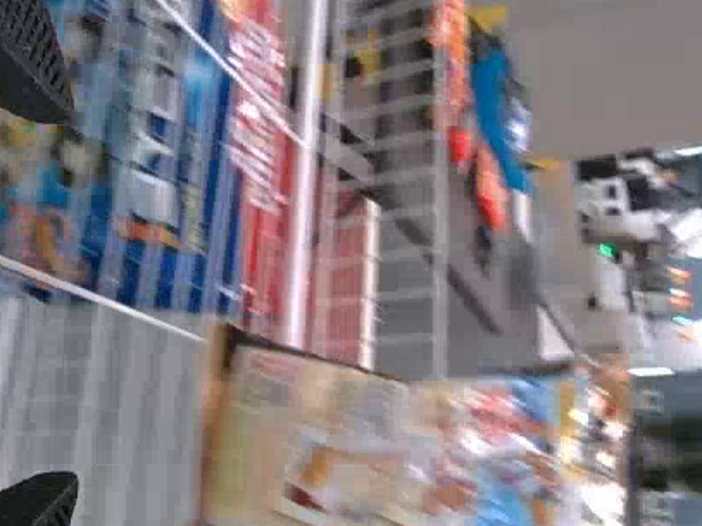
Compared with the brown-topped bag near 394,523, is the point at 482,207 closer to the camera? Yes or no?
No.
